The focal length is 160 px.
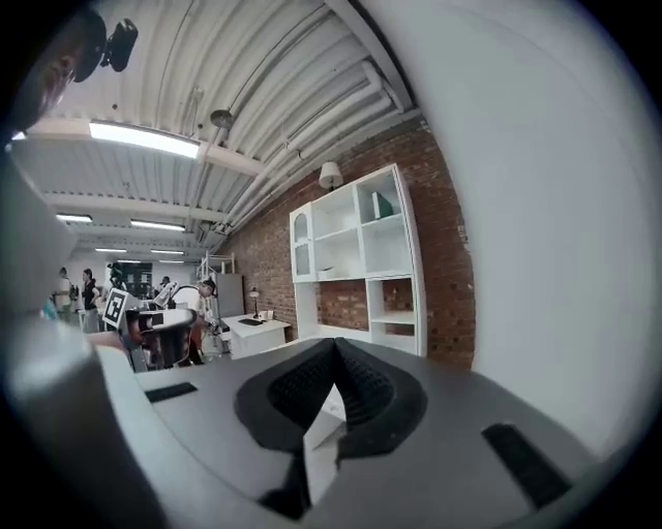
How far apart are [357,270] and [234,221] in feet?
9.151

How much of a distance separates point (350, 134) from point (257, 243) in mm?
2175

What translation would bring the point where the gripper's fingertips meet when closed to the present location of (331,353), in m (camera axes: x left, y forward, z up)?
(-0.005, -0.009, -0.008)

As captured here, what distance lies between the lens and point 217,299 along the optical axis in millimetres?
2411

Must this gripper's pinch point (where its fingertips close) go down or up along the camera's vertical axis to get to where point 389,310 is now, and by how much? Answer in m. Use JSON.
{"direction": "down", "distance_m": 0.286}

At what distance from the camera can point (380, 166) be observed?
3.803ft

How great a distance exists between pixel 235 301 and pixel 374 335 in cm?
281.2

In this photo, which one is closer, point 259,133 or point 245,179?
point 259,133

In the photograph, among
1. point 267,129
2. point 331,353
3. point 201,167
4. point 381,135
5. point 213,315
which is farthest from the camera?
point 213,315

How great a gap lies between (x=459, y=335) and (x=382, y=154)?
148.7 centimetres

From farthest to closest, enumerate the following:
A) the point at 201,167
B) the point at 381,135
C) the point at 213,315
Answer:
1. the point at 213,315
2. the point at 201,167
3. the point at 381,135

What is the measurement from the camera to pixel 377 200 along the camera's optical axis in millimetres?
841

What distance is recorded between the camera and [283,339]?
1.748 metres

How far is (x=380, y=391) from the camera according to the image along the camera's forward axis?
0.202 ft

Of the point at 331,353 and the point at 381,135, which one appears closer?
the point at 331,353

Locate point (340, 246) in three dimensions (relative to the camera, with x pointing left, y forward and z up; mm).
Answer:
(-52, 1304, 152)

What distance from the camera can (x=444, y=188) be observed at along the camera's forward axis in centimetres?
86.2

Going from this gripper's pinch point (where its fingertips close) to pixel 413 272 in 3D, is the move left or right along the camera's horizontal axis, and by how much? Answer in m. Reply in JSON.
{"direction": "right", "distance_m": 0.399}

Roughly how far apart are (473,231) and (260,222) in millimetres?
2782

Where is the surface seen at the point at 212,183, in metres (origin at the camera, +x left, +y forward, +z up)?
(2.011, 2.021, 1.339)

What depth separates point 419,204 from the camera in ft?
3.196

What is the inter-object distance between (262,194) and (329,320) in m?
1.867

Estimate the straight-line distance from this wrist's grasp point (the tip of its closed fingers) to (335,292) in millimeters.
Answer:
1336

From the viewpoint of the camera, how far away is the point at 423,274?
94.8 centimetres

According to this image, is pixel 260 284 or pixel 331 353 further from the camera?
pixel 260 284

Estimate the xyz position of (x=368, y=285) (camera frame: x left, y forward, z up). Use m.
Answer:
(-0.200, 0.901, -0.125)

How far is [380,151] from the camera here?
1154mm
